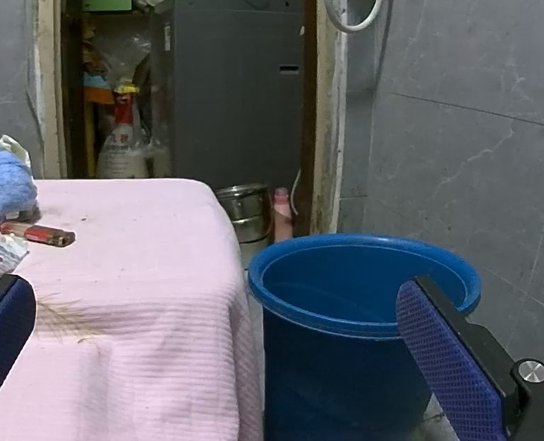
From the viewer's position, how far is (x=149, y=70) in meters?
1.735

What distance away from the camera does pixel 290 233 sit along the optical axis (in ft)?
4.507

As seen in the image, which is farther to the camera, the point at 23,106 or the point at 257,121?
the point at 257,121

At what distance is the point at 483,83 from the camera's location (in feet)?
2.427

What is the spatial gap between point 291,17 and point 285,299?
44.17 inches

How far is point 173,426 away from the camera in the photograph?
23.5 centimetres

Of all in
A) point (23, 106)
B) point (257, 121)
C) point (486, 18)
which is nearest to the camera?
point (486, 18)

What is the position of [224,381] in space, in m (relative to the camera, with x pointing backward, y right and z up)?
(-0.273, -0.029, -0.107)

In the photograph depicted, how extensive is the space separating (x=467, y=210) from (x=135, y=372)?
77.0 cm

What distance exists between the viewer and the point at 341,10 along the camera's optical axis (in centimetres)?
100.5

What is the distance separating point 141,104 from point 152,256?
67.45 inches

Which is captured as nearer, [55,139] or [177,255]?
[177,255]

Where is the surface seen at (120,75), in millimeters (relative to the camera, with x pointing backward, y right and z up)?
(-1960, -744, 712)

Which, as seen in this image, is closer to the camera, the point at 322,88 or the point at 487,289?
the point at 487,289

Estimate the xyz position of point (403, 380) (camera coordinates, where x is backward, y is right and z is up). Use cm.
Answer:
(-40.0, 13.4, -16.2)

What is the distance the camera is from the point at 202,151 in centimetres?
139.9

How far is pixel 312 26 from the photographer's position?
3.590 ft

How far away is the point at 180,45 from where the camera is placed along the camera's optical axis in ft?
4.111

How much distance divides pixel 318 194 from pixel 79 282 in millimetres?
960

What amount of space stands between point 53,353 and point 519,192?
0.751 metres

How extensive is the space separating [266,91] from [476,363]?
1.414 m

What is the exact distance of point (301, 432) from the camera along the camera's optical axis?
18.00 inches

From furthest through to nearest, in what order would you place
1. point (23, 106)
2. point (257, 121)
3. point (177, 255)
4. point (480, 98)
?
point (257, 121), point (23, 106), point (480, 98), point (177, 255)
